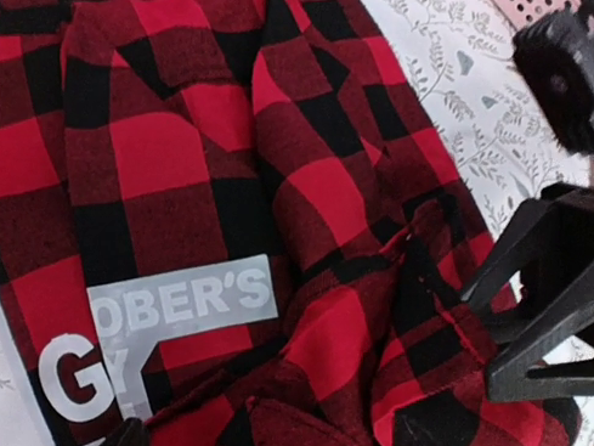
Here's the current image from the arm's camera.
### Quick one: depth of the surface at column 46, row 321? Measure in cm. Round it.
14

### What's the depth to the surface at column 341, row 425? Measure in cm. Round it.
13

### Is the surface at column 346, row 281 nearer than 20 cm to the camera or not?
yes

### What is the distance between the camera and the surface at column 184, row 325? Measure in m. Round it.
0.16

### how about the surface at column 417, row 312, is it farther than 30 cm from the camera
no

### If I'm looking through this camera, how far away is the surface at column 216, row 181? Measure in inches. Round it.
7

